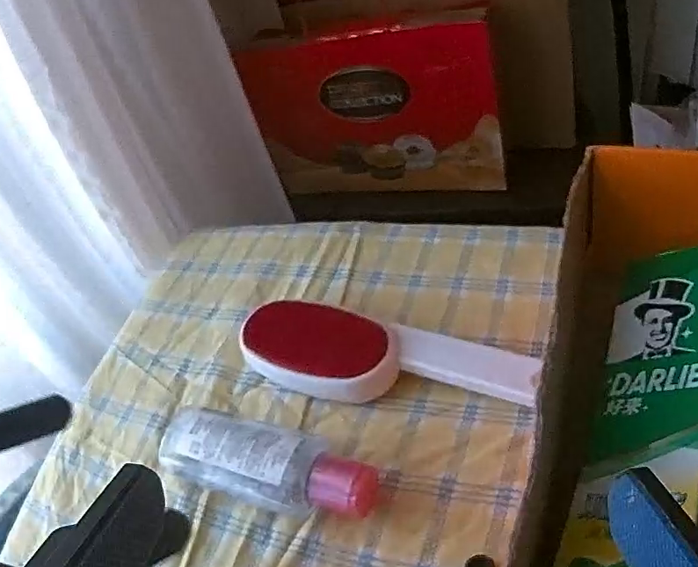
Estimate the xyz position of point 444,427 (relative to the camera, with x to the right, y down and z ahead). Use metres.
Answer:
(0.051, 0.078, 0.282)

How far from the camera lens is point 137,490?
0.09 m

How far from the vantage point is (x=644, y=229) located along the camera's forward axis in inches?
11.08

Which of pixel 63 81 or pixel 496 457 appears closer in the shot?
pixel 496 457

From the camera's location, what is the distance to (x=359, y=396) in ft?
0.98

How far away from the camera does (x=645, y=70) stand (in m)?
0.85

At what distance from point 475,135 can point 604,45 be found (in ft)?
1.24

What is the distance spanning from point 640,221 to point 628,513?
235 millimetres

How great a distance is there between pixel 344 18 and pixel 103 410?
1.760 feet

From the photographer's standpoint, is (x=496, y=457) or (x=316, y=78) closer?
(x=496, y=457)

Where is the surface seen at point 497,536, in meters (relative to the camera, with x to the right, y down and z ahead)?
(0.069, 0.120, 0.231)

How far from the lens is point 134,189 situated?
0.45 m

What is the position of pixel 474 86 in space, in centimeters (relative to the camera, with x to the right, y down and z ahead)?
(14.1, -22.9, 58.6)

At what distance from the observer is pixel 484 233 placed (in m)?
0.38

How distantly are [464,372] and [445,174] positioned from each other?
1.499 ft

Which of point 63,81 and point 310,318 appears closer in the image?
point 310,318

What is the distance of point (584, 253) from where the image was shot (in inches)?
11.33

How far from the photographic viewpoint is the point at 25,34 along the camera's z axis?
1.068ft

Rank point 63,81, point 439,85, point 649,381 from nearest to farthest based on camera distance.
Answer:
point 649,381
point 63,81
point 439,85

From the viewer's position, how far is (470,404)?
28.7 cm

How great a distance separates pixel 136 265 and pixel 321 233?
190mm

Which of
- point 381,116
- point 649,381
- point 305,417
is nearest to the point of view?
point 649,381

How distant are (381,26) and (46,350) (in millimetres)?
521
